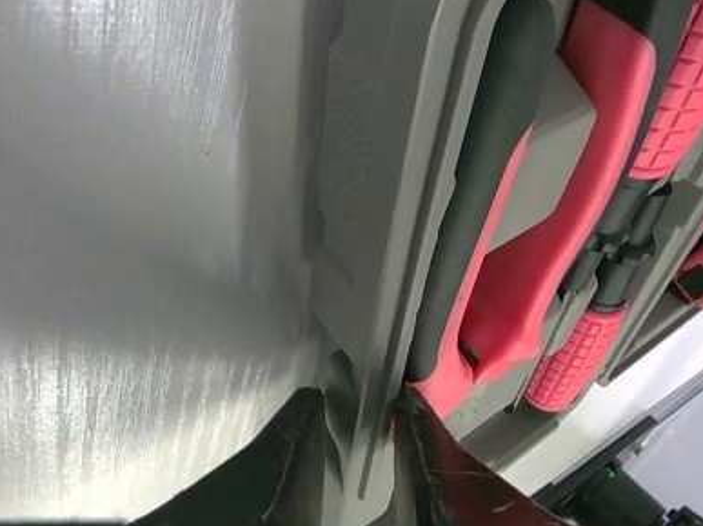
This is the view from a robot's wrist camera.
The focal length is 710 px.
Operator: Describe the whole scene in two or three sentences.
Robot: A grey molded case holding red and black tool-like items with grips stands at a tilt beside a shiny, brushed-looking metallic surface. Two dark gripper fingers reach in from the bottom edge, on either side of the case's edge. A pale area and some dark equipment are visible at the lower right.
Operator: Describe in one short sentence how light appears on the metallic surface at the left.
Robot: The light makes bright, streaky reflections on the surface, with a darker shadowed band between them.
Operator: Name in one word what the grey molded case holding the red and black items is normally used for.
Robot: Storage
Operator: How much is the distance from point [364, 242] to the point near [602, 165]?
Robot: Roughly 4.7 cm in a straight line.
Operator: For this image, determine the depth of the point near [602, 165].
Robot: The point near [602, 165] sits about 12.4 cm away.
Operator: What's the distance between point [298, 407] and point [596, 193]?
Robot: Roughly 6.5 cm.
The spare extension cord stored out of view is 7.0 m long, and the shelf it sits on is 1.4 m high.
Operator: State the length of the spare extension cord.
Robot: The spare extension cord is 7.0 m long.
